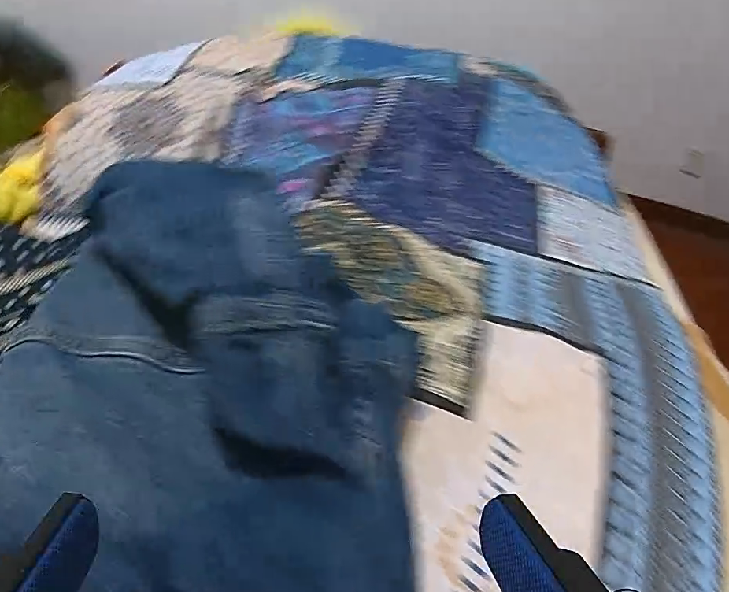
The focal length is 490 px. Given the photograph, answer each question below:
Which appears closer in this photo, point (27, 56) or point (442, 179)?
point (442, 179)

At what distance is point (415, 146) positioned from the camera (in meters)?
0.506

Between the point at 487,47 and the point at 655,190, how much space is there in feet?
2.446

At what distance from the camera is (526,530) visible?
0.089 m

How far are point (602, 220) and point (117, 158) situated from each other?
58.3cm

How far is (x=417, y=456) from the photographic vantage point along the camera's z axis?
0.249m

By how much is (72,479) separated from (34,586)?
12.3 cm

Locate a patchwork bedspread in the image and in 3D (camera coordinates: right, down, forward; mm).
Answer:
[506,164], at (171, -158, 547)

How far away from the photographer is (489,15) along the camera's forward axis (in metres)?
1.188

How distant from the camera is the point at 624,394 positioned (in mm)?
284

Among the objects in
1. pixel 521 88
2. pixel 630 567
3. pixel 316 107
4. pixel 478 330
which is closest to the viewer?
pixel 630 567

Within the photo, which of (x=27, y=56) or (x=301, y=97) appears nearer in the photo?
(x=301, y=97)

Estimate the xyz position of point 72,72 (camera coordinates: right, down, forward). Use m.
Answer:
(-0.969, -0.840, 1.355)

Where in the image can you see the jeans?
(215,416)

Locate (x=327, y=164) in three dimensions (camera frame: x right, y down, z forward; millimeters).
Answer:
(-34, -132, 472)

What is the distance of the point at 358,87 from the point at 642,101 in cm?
118.3

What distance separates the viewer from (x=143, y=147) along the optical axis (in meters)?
0.544

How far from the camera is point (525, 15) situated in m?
1.165

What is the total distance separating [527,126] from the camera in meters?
0.606
